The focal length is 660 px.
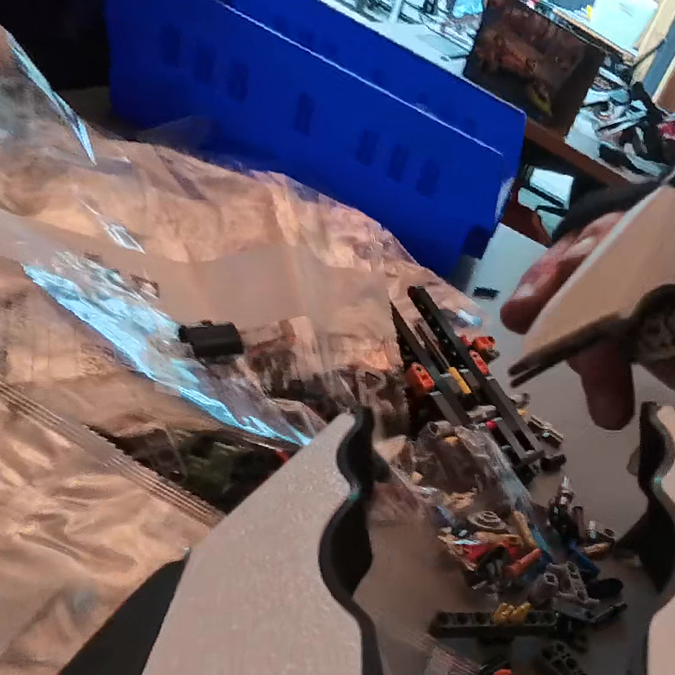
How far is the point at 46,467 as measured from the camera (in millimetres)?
225

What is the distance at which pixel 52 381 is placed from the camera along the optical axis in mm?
249

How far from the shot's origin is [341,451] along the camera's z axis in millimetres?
117

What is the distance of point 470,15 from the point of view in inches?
104.84

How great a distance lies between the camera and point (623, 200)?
219mm

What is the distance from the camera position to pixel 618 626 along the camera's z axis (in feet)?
0.867

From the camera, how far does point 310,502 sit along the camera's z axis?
10.3cm
